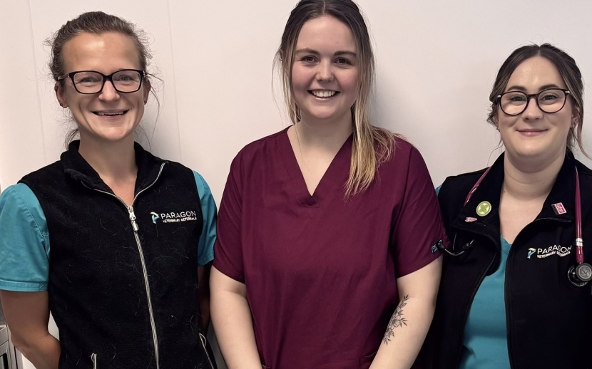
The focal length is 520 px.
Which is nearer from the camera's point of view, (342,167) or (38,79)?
(342,167)

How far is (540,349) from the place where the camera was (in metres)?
1.14

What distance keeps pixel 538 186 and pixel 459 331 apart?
0.40 m

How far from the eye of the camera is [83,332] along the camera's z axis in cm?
121

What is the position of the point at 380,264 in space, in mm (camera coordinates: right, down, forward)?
(200, 190, 1211)

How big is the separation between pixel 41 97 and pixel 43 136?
118 millimetres

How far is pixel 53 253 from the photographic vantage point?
1.21 meters

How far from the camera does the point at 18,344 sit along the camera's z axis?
1310 millimetres

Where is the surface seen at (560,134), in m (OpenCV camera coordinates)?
(0.61, -0.11, 1.18)

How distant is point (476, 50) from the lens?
1.51 m

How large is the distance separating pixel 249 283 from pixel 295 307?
5.3 inches

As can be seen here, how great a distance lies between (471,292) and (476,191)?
26 cm

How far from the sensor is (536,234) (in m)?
1.18

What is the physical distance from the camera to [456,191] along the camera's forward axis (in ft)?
4.46

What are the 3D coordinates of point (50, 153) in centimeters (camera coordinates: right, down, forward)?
(-76, -10, 163)

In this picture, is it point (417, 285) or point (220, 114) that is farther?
point (220, 114)

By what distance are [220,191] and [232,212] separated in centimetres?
32

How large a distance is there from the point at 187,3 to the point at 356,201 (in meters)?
0.81

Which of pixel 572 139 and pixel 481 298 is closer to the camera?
pixel 481 298

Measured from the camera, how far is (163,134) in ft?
5.33

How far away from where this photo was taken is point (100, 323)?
121 centimetres
